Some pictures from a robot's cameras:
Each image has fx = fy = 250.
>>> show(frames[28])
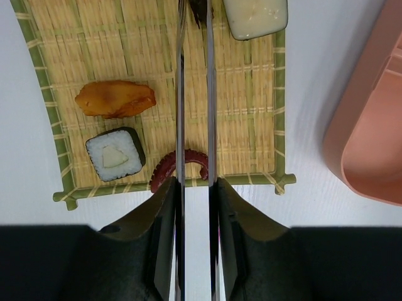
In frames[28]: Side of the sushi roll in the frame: left.
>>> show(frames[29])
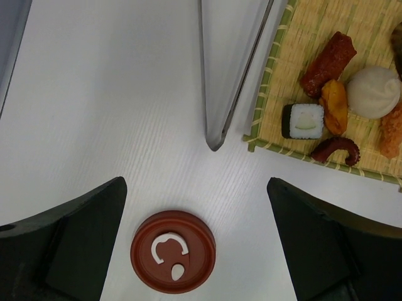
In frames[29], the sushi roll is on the right.
